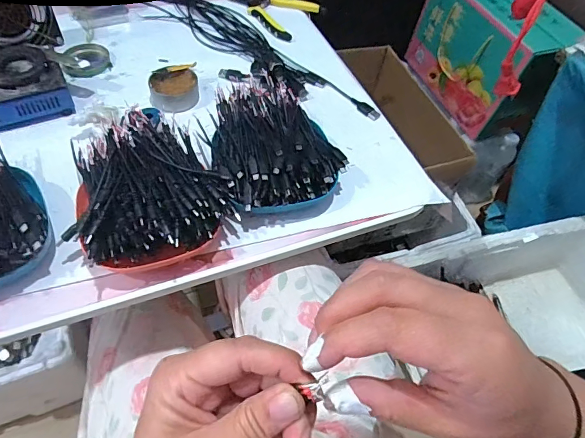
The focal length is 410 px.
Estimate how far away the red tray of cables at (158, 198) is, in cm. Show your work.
Opposite edges: (77, 213), (234, 212)
Actual size ≈ 16.4 cm
Size in the image = sqrt((234 - 77)^2 + (213 - 212)^2) = 157 px
Distance = focal length * actual size / size in the image = 410 * 16.4 / 157 = 42.8 cm
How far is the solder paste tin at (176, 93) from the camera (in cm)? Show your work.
Opposite edges: (149, 90), (198, 90)
Actual size ≈ 6.7 cm
Size in the image = 198 - 149 = 49 px
Distance = focal length * actual size / size in the image = 410 * 6.7 / 49 = 56.1 cm
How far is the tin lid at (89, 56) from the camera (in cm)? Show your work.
Opposite edges: (61, 64), (112, 64)
Actual size ≈ 7.5 cm
Size in the image = 112 - 61 = 51 px
Distance = focal length * actual size / size in the image = 410 * 7.5 / 51 = 60.3 cm
